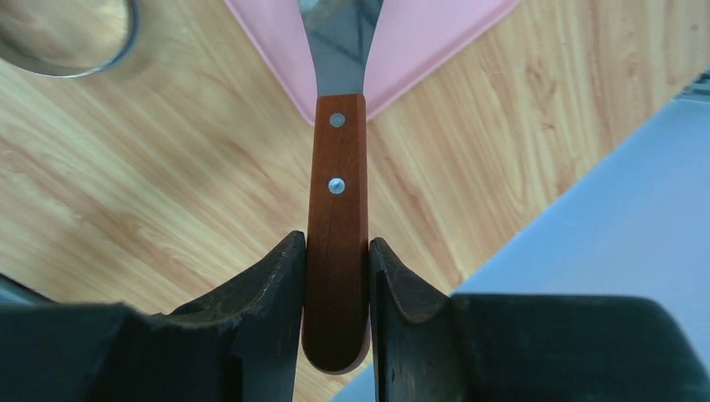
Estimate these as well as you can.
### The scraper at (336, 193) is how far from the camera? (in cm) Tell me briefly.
Approximately 14.4 cm.

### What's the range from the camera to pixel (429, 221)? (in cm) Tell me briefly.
36.3 cm.

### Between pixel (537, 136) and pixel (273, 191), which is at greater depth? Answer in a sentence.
Pixel (537, 136) is farther.

